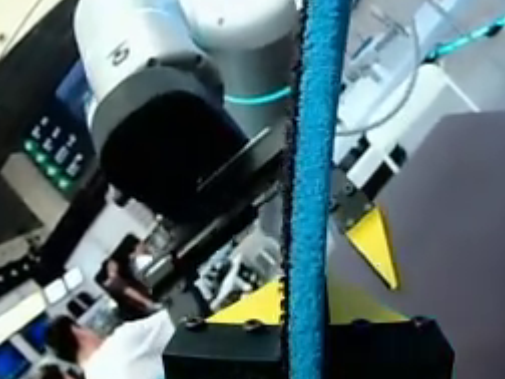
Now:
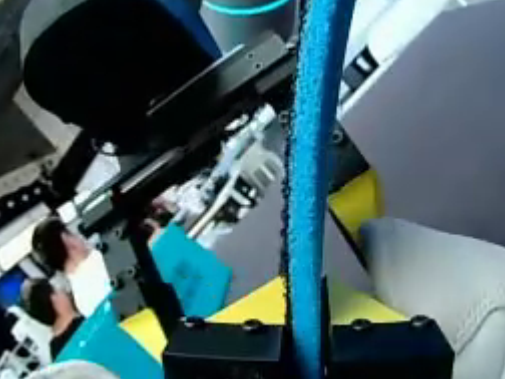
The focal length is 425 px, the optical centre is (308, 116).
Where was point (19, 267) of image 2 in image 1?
[9, 343]
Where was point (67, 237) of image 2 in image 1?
[76, 329]
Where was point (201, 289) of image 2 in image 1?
out of view
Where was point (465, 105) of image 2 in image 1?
[488, 224]
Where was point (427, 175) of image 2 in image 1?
[462, 291]
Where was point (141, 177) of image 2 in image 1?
moved
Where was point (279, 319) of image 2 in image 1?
on the gripper
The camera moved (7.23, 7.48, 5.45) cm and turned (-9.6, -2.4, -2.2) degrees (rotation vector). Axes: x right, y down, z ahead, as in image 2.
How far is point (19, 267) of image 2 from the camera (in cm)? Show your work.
Same point in image 1: (9, 343)
Lens distortion: too large to triangulate
Estimated depth ≈ 529.3 cm
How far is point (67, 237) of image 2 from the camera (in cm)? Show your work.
Same point in image 1: (76, 329)
Lens distortion: too large to triangulate
Estimated depth ≈ 132.3 cm
